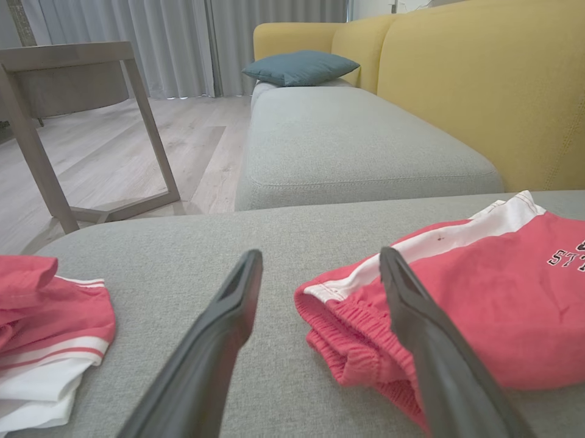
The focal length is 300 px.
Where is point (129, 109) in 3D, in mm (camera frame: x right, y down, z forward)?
(-1529, -1031, 2950)

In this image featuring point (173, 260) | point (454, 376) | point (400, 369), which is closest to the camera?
point (454, 376)

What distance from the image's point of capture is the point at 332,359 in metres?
0.169

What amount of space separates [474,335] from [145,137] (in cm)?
236.5

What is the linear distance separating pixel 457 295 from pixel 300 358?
0.389 ft

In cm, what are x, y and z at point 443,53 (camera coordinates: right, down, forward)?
(45.8, -50.3, 87.1)

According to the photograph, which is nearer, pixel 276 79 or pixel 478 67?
pixel 478 67

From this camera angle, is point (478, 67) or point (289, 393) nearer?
point (289, 393)

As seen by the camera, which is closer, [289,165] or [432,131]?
[289,165]

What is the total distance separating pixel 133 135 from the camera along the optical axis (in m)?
2.174

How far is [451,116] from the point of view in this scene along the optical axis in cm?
83.0

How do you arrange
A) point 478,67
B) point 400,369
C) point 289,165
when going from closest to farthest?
point 400,369
point 289,165
point 478,67

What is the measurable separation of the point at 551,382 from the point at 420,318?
13.6 cm

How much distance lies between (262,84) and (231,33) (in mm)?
2019

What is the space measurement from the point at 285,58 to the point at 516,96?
1332 millimetres

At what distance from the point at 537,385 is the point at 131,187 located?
154.6cm

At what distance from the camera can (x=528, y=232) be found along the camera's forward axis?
11.00 inches

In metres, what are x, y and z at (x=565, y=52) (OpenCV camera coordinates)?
(0.489, -0.302, 0.481)

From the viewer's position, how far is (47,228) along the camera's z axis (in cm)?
112.8

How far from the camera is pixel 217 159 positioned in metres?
1.692

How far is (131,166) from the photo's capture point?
1.641m

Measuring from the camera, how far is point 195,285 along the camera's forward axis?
271 mm

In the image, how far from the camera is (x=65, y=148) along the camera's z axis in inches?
77.88
